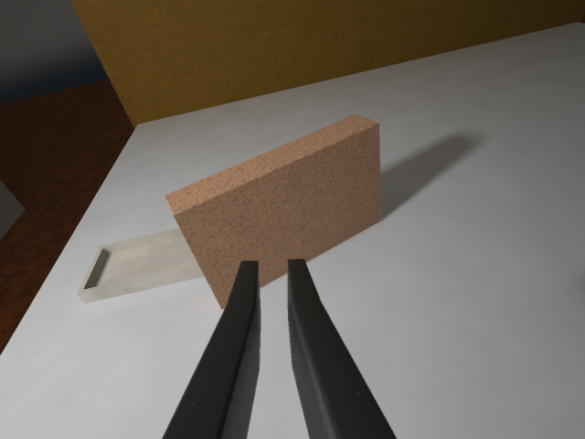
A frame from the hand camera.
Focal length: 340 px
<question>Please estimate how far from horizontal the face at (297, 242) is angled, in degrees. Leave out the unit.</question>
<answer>90</answer>
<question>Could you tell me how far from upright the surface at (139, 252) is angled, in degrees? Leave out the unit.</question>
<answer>90</answer>
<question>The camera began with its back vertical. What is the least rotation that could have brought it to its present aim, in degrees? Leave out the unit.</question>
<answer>38</answer>
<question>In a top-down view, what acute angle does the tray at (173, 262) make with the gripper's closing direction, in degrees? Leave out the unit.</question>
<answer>4</answer>
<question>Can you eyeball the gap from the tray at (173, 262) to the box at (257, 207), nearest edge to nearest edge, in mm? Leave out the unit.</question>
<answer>18</answer>
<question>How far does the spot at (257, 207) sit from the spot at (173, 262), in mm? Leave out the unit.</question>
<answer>149</answer>
